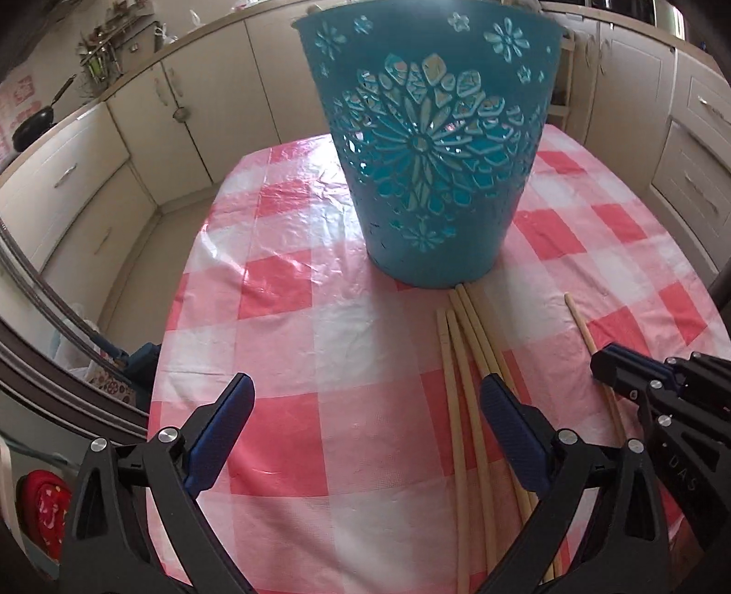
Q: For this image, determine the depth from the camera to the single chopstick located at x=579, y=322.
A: ~145 mm
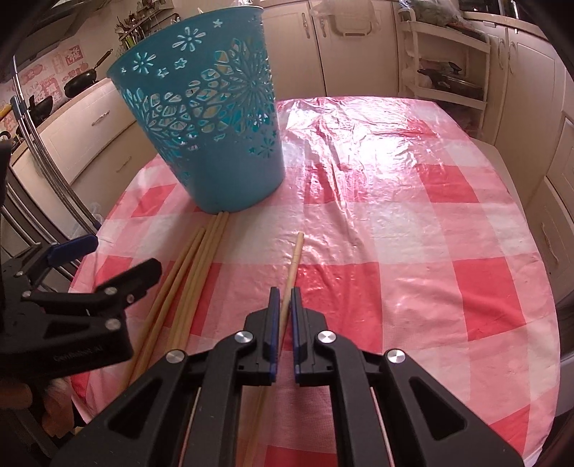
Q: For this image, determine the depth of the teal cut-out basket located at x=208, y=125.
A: ~122 mm
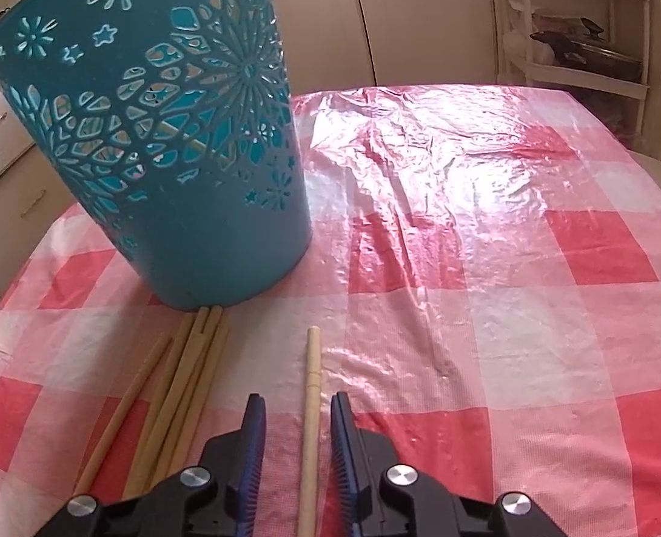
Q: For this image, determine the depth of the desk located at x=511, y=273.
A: ~158 mm
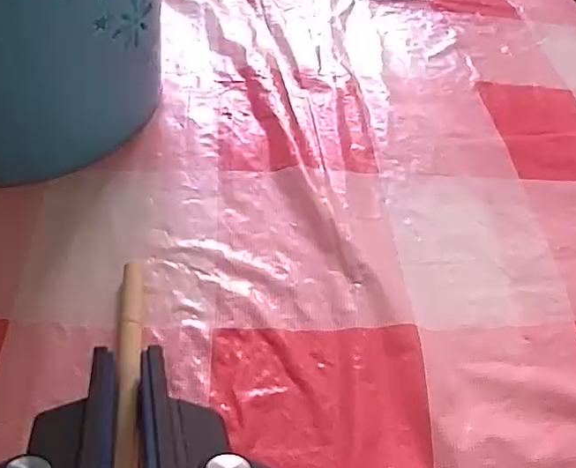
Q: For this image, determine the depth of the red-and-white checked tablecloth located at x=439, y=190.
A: ~177 mm
